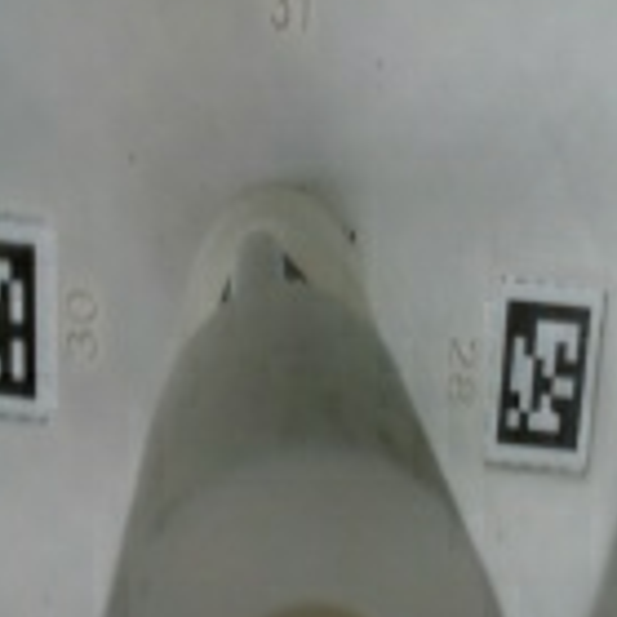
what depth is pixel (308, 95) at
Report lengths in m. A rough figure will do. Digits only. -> 0.15
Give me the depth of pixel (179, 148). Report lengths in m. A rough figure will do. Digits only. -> 0.15
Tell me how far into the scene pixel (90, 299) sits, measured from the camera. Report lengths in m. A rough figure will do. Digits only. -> 0.15
